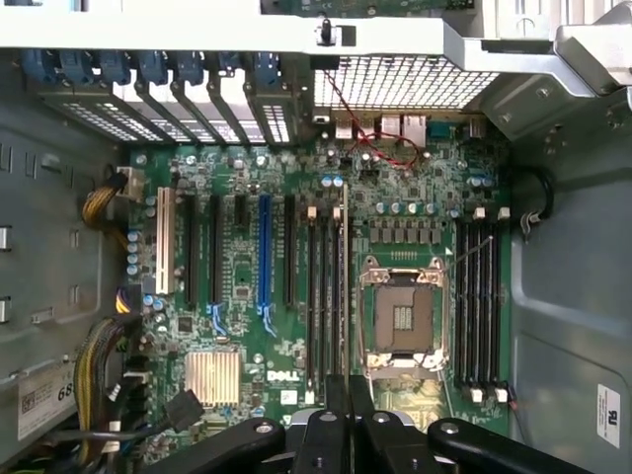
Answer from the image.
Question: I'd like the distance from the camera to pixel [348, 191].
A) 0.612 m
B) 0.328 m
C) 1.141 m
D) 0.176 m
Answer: B)

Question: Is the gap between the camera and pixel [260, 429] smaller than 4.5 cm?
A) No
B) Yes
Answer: A)

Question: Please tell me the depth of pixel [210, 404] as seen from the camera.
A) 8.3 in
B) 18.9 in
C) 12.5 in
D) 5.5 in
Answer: C)

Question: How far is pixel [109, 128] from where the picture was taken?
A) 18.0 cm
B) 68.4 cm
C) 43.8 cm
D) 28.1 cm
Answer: D)

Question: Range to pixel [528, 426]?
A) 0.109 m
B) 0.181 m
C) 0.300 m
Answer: C)

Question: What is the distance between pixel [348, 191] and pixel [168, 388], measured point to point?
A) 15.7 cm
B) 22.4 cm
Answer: B)

